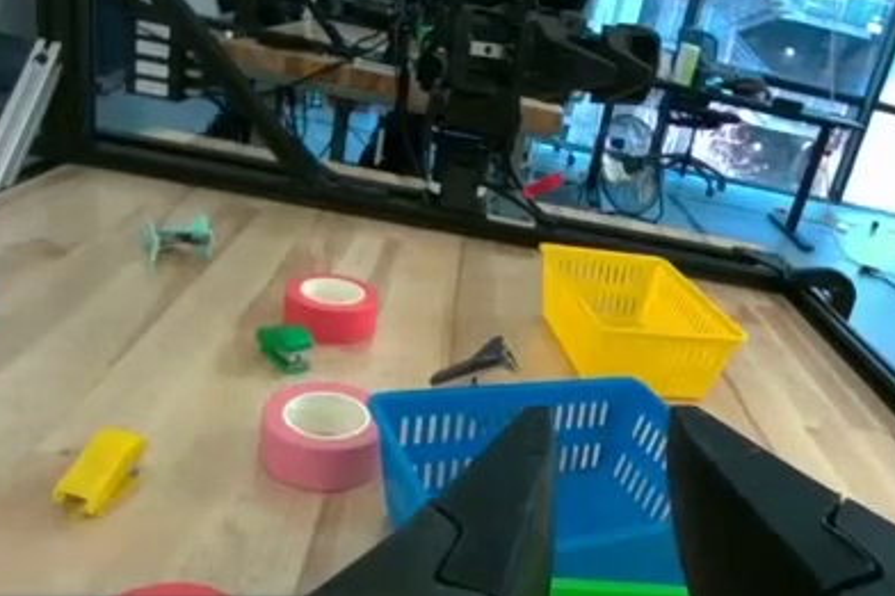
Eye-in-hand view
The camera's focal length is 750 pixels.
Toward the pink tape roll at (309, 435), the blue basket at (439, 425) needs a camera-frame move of 0.06 m left, 0.00 m down and 0.00 m back.
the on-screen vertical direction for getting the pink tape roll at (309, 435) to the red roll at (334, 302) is up
